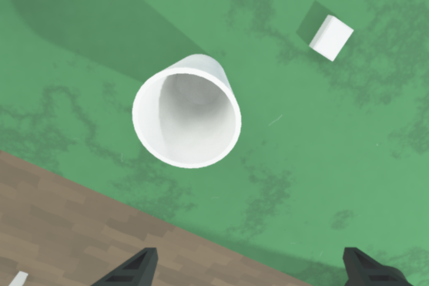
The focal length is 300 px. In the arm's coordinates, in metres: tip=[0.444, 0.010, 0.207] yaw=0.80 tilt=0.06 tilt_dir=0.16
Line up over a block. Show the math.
Block: pixel (330, 37)
Where the gripper would land: (237, 96)
Offset right in the image ≈ 0.075 m
Offset up in the image ≈ 0.053 m
Image right, in the arm's axes = (cos(yaw), sin(yaw)) = (cos(0.80), sin(0.80)) = (0.697, 0.717)
Image up, in the arm's axes = (-sin(yaw), cos(yaw)) = (-0.717, 0.697)
Move = offset right × image right + offset up × image up = 0.075 × (0.697, 0.717) + 0.053 × (-0.717, 0.697) = (0.014, 0.091) m
New position = tip + move = (0.444, 0.010) + (0.014, 0.091) = (0.458, 0.101) m
Distance to move = √(0.014² + 0.091²) = 0.092 m
Lined up already (within 0.02 m)? 0.092 ≥ 0.02, so no
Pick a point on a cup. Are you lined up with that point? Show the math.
Cup: pixel (188, 113)
Where the gripper would land: (237, 96)
Offset right in the image ≈ -0.043 m
Offset up in the image ≈ -0.006 m
Image right, in the arm's axes = (cos(yaw), sin(yaw)) = (cos(0.80), sin(0.80)) = (0.697, 0.717)
Image up, in the arm's axes = (-sin(yaw), cos(yaw)) = (-0.717, 0.697)
Move = offset right × image right + offset up × image up = -0.043 × (0.697, 0.717) + (-0.006) × (-0.717, 0.697) = (-0.026, -0.035) m
New position = tip + move = (0.444, 0.010) + (-0.026, -0.035) = (0.418, -0.025) m
Distance to move = √((-0.026)² + (-0.035)²) = 0.044 m
Lined up (within 0.02 m)? 0.044 ≥ 0.02, so no
